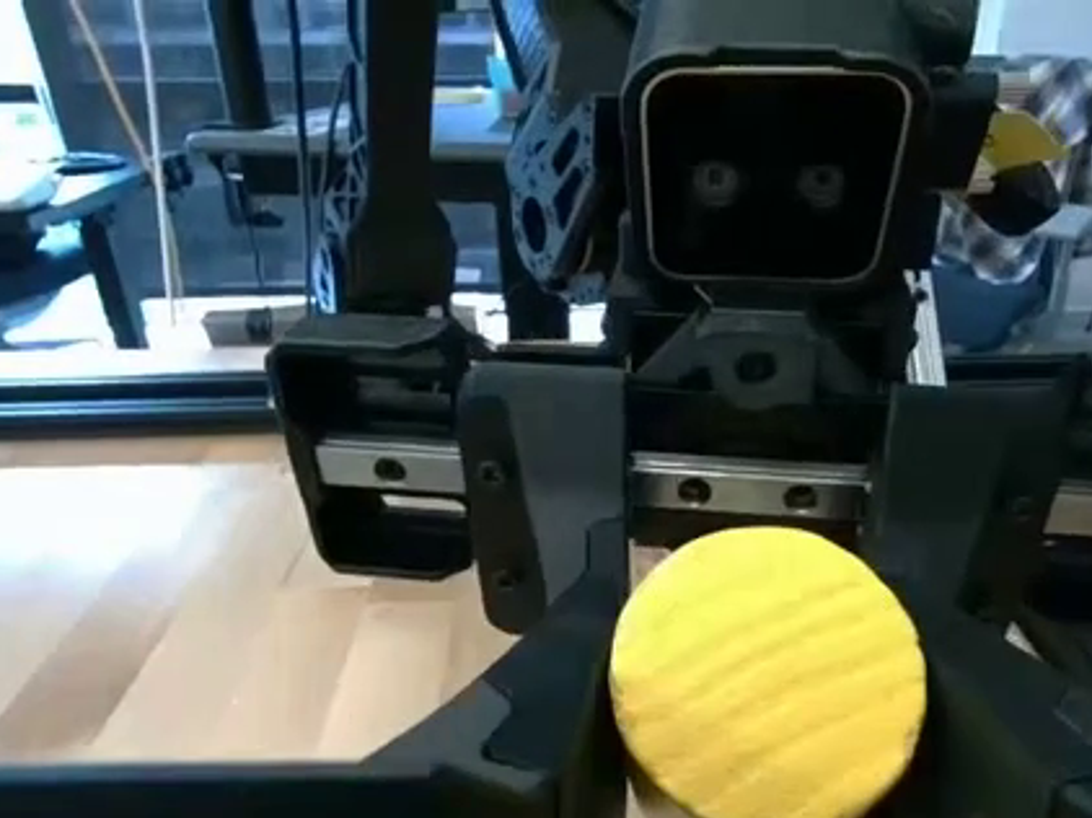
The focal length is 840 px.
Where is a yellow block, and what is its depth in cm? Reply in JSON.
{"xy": [767, 674], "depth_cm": 7.5}
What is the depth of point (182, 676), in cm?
37.1
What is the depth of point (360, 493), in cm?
17.5
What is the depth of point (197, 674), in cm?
37.3
